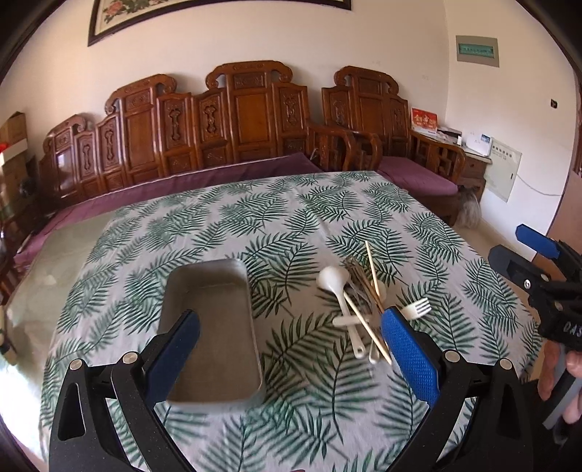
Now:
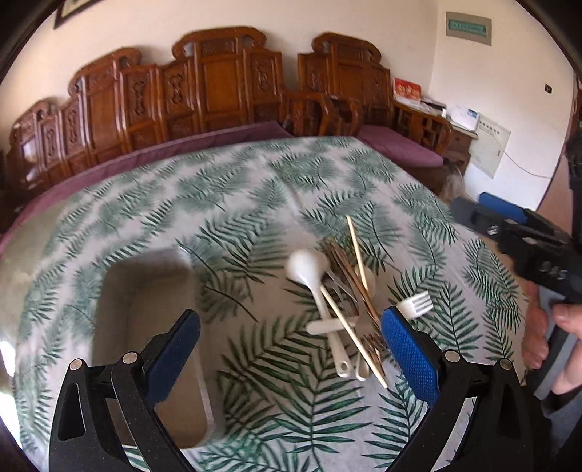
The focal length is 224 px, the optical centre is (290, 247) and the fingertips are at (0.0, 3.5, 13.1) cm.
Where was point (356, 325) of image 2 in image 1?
[370, 321]
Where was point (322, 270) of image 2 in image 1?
[345, 281]
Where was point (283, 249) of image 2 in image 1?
[314, 265]
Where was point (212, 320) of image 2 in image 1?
[259, 316]
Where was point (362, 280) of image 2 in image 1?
[376, 289]
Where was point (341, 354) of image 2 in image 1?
[358, 342]
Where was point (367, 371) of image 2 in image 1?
[378, 356]
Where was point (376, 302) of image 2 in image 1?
[386, 306]
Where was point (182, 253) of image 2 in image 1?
[237, 264]
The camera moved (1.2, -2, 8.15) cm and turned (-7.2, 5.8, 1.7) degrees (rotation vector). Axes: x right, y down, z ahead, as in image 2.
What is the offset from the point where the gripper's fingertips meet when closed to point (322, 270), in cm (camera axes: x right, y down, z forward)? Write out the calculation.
Match in image 1: (345, 281)
Lens distortion: small
Corrected for the turn = (345, 281) rotated by (7.2, -5.8, -1.7) degrees = (322, 251)
Parallax in y = 251 - 270 = -19 px
Pixels from centre = 251 - 247 = 4 px
Depth = (focal length · move down - pixels from centre · move ahead) / parallax = (224 · (-2) - 4 · 8.15) / (-19) = (-448 - 32.6) / (-19) = -480.6 / (-19) = 25.3 cm
Right of the camera = (x - centre x) · depth / focal length = (322 - 290) · 25.3 / 224 = 3.6 cm
Down from the camera = (y - centre y) · depth / focal length = (270 - 247) · 25.3 / 224 = 2.6 cm
Offset = (right, down, depth) - fingertips = (3.6, 2.6, 25.3) - (0.0, 3.5, 13.1) = (3.6, -0.9, 12.2) cm
Between the fingers? no
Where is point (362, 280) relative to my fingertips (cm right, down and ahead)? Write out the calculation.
Match in image 1: (376, 289)
Lens distortion: too large to triangulate
Depth ≈ 25.0 cm
Right of the camera ≈ 8.4 cm
Down from the camera ≈ 3.8 cm
Offset = (right, down, depth) - fingertips = (8.4, 3.8, 25.0) - (0.0, 3.5, 13.1) = (8.4, 0.3, 11.9) cm
Between the fingers? no
